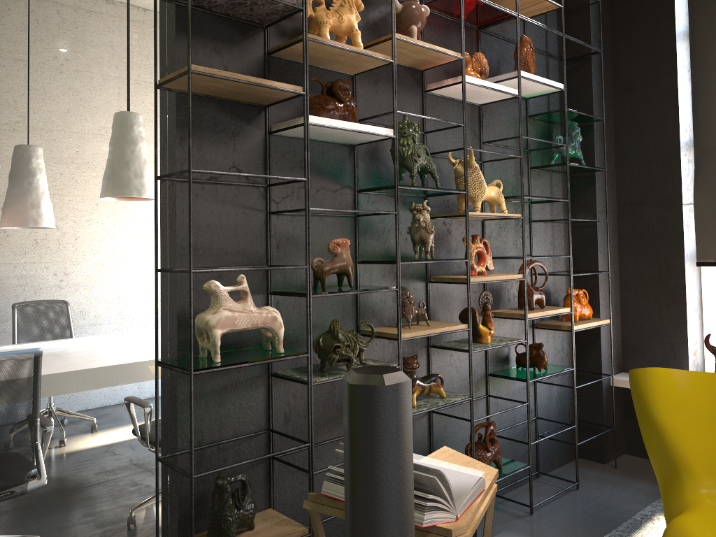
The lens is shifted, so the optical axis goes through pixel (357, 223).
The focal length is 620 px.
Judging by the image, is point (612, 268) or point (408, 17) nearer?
point (408, 17)

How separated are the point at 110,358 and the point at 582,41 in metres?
3.33

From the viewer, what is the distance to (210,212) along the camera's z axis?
2.41 metres

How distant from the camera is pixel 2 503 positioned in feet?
6.38

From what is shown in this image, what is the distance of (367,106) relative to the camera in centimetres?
301

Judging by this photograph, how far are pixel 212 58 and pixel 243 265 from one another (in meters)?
0.83

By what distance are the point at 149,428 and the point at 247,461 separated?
0.40 m

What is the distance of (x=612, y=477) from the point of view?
387cm

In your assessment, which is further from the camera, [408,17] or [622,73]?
[622,73]

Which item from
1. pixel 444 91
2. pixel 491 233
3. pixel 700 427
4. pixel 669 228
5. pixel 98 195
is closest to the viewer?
pixel 98 195

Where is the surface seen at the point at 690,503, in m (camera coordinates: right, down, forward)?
(1.37, 1.15, 2.55)

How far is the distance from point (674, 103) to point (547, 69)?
0.85 m

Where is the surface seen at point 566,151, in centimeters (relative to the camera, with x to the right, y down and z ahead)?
(126, -44, 375)

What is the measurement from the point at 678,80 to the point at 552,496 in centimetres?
275

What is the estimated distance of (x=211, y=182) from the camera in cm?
241

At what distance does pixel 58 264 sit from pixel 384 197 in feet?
4.99

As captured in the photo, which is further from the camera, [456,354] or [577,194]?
[577,194]

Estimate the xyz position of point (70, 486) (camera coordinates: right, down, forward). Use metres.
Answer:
(-0.97, 0.88, 2.08)

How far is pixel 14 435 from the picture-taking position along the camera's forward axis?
6.48 ft

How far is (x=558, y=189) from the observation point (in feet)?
13.7

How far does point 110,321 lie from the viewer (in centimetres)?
220

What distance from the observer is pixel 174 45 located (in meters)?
2.34

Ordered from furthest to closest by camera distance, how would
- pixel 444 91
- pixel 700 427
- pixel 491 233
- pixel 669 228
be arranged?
pixel 669 228
pixel 491 233
pixel 444 91
pixel 700 427
